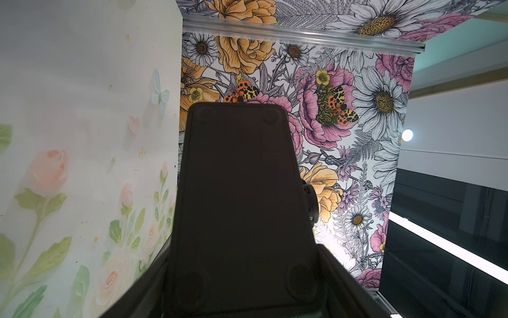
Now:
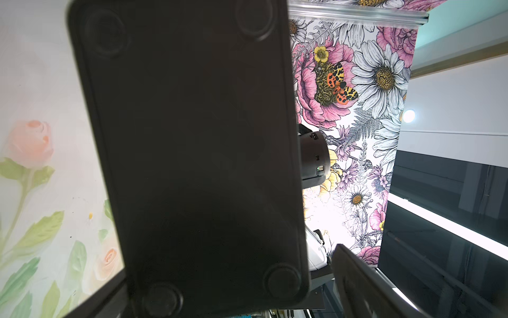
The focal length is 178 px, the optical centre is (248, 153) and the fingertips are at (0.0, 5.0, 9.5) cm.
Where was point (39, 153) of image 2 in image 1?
[55, 181]
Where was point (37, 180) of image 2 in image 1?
[51, 207]
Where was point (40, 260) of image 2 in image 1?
[46, 287]
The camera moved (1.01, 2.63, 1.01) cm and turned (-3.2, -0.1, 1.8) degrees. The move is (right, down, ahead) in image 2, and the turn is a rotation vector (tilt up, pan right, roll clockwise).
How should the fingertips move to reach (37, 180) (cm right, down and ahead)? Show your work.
Match in image 1: (51, 207)
Lens distortion: small
With the camera's turn undone = (51, 207) rotated by (3.2, 0.1, -1.8) degrees = (56, 202)
Disparity in y = 202 − 180 = 22 px
Pixels from centre = 202 − 153 = 49 px
Depth = (focal length × move down − pixels from centre × move ahead) ÷ disparity = (178 × 2.63 − 49 × 1.01) ÷ 22 = (468.14 − 49.49) ÷ 22 = 418.65 ÷ 22 = 19.0 cm
Right of the camera ≈ -22.6 cm
Down from the camera ≈ 2.6 cm
From the fingertips = (right, down, depth) − fingertips = (-22.6, 2.6, 19.0) − (0.0, 5.0, 9.5) = (-22.6, -2.4, 9.5) cm
Between the fingers? no
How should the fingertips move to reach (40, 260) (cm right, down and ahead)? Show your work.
Match in image 1: (46, 287)
Lens distortion: small
With the camera's turn undone = (46, 287) rotated by (3.2, 0.1, -1.8) degrees = (59, 278)
Disparity in x = 59 − 40 = 19 px
Pixels from centre = 59 − 248 = -189 px
Depth = (focal length × move right − pixels from centre × move ahead) ÷ disparity = (178 × 1.01 − (-189) × 1.01) ÷ 19 = (179.78 − (-190.89)) ÷ 19 = 370.67 ÷ 19 = 19.5 cm
Right of the camera ≈ -22.9 cm
Down from the camera ≈ 10.9 cm
From the fingertips = (right, down, depth) − fingertips = (-22.9, 10.9, 19.5) − (0.0, 5.0, 9.5) = (-22.9, 5.9, 10.0) cm
Between the fingers? no
